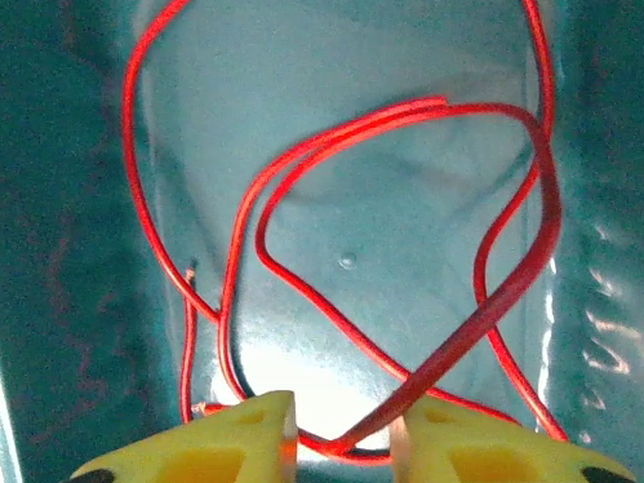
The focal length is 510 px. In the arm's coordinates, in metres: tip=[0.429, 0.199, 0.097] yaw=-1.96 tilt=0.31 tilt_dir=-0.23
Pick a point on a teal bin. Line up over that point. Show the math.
Teal bin: pixel (25, 235)
Spot straight below the gripper: (354, 297)
Gap right in the picture ~ -0.080 m
Gap up in the picture ~ 0.030 m
Picture right, in the arm's axes = (cos(yaw), sin(yaw)) = (cos(-1.96), sin(-1.96)) = (-0.379, -0.925)
Picture up, in the arm's axes = (-sin(yaw), cos(yaw)) = (0.925, -0.379)
Move = gap right * picture right + gap up * picture up = -0.080 * (-0.379, -0.925) + 0.030 * (0.925, -0.379) = (0.058, 0.063) m
Target = tip + move = (0.429, 0.199) + (0.058, 0.063) = (0.487, 0.262) m
Distance to move = sqrt(0.058**2 + 0.063**2) = 0.086 m
Lined up to begin with (within 0.02 m)? 0.086 >= 0.02, so no
